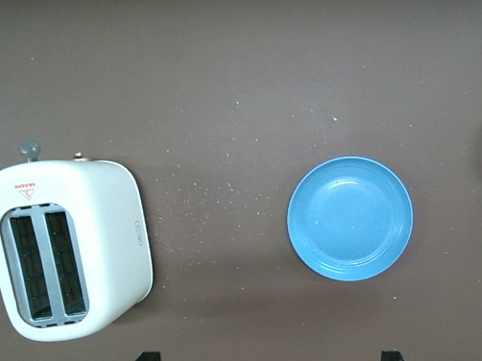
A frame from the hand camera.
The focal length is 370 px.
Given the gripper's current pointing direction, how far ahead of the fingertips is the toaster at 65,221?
It's 0.293 m.
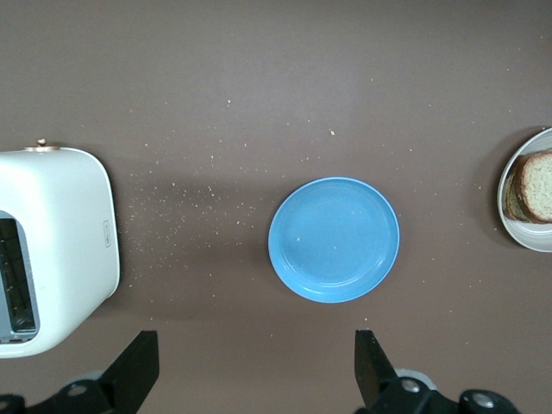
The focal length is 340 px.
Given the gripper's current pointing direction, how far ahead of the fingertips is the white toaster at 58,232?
It's 0.193 m.
